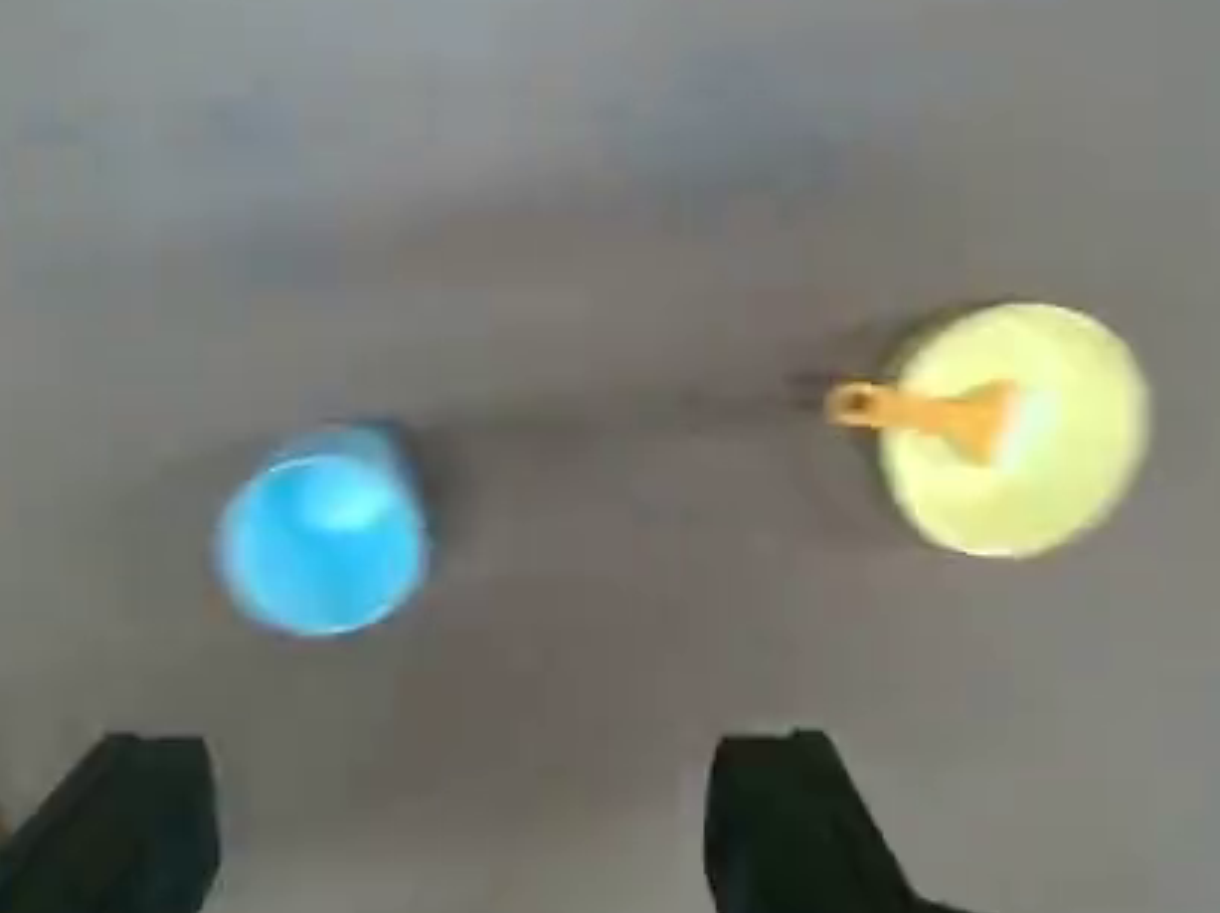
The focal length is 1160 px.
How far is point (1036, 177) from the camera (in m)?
0.53
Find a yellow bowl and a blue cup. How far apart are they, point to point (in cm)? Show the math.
Yellow bowl: pixel (1078, 437), depth ≈ 54.0 cm
Blue cup: pixel (320, 541), depth ≈ 53.0 cm
Gap across the image ≈ 35.7 cm
Depth gap = 54.0 − 53.0 = 1.0 cm
Straight-line distance = √(gap across the image² + depth gap²) = √(35.7² + 1.0²) = 35.7 cm
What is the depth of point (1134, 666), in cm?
60.3
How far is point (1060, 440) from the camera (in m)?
0.55
